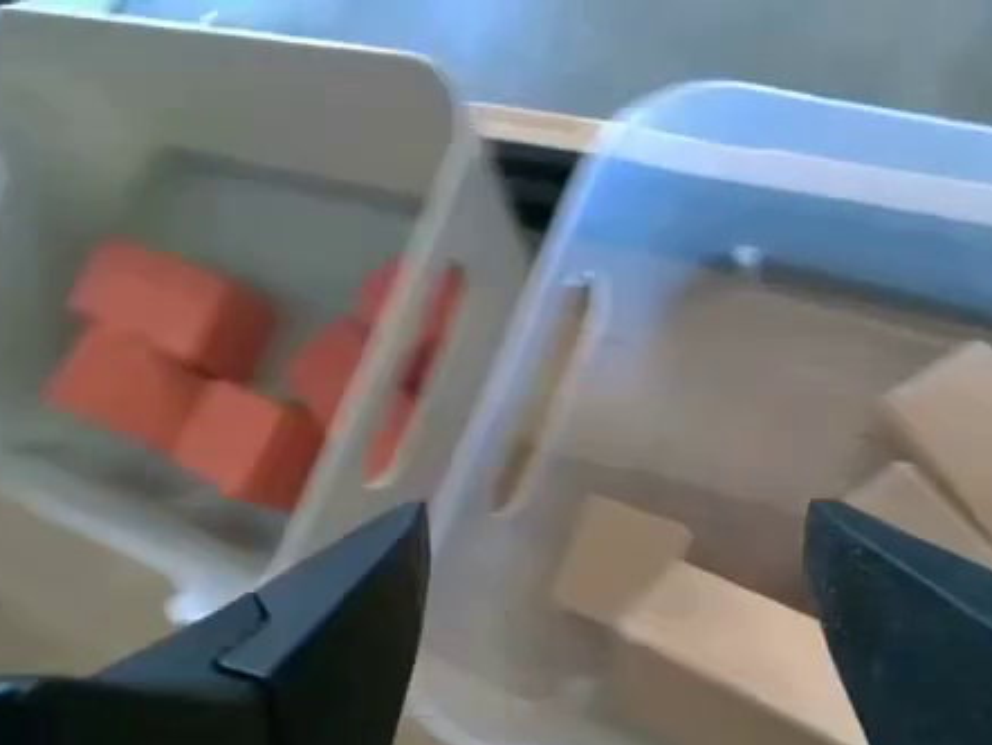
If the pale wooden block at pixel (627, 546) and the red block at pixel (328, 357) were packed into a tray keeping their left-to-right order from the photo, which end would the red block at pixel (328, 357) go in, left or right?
left

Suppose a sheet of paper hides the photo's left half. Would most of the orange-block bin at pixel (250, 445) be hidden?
yes

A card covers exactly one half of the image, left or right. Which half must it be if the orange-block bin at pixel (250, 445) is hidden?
left

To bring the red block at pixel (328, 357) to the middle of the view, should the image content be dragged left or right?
right

